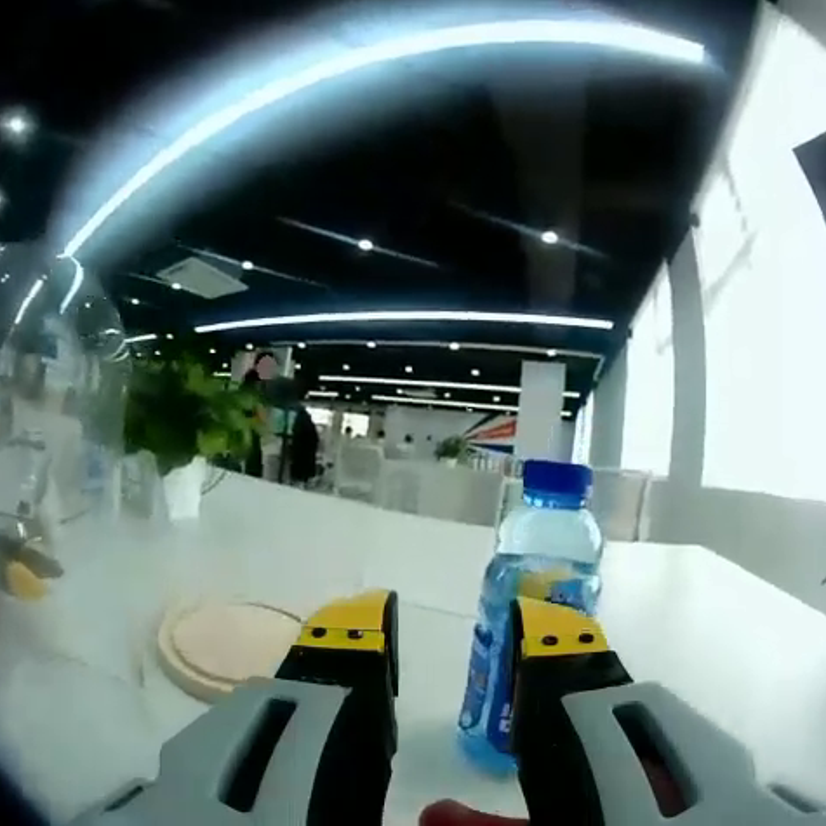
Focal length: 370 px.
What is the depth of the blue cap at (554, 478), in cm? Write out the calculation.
Actual span ~ 3.6 cm
Edges: (524, 475), (590, 482)
Span in the image = sqrt((590 - 524)**2 + (482 - 475)**2) = 66 px
Depth = focal length * actual span / span in the image = 370 * 3.6 / 66 = 20.2 cm
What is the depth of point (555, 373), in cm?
541.5
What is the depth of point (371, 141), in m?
1.93
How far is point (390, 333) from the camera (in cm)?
488.3
